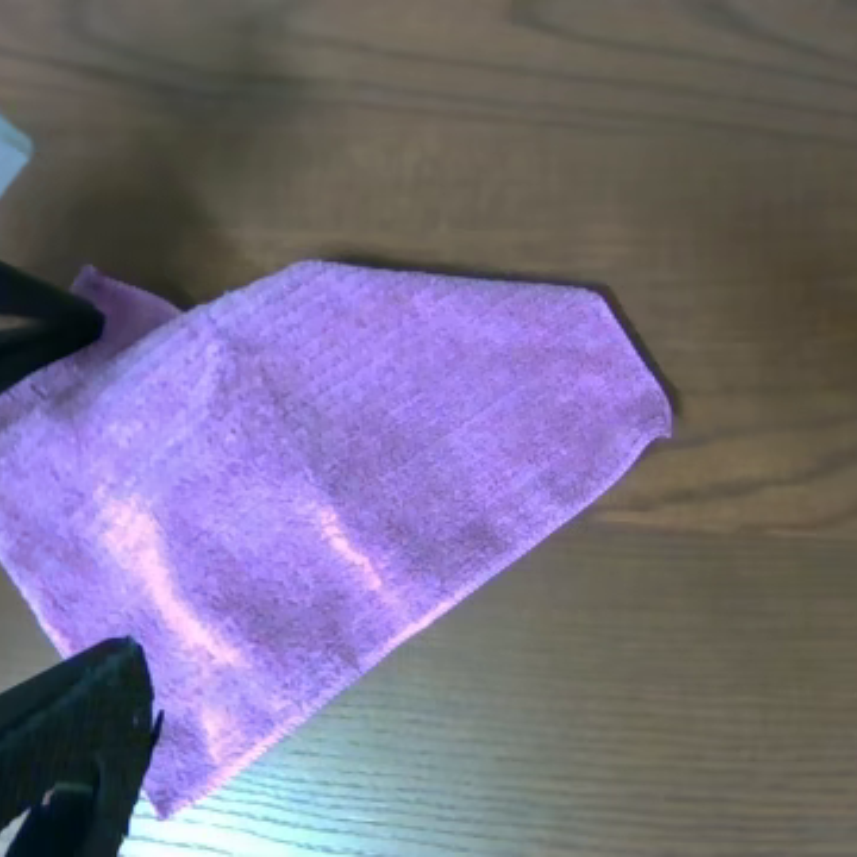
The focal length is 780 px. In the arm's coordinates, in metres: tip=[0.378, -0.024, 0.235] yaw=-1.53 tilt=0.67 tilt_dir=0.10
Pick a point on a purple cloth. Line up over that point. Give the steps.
Purple cloth: pixel (265, 477)
Going straight down, the gripper lands at: (534, 641)
Gap right in the image ≈ -0.112 m
Gap up in the image ≈ 0.067 m
Image right, in the arm's axes = (cos(yaw), sin(yaw)) = (cos(-1.53), sin(-1.53)) = (0.041, -0.999)
Image up, in the arm's axes = (-sin(yaw), cos(yaw)) = (0.999, 0.041)
Move = gap right × image right + gap up × image up = -0.112 × (0.041, -0.999) + 0.067 × (0.999, 0.041) = (0.062, 0.115) m
Target = tip + move = (0.378, -0.024) + (0.062, 0.115) = (0.440, 0.091) m
Distance to move = √(0.062² + 0.115²) = 0.131 m
Already lined up (within 0.02 m)? 0.131 ≥ 0.02, so no
